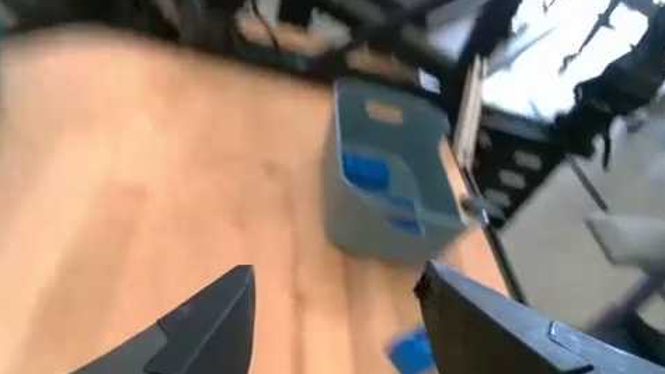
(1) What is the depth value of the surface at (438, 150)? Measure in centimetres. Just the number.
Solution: 54.3
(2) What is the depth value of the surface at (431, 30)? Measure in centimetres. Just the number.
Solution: 81.0
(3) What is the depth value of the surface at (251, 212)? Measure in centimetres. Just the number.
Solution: 43.7
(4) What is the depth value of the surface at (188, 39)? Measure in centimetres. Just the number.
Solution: 61.9
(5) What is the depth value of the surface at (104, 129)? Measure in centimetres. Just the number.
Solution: 44.8
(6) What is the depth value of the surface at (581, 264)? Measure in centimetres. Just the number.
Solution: 178.2
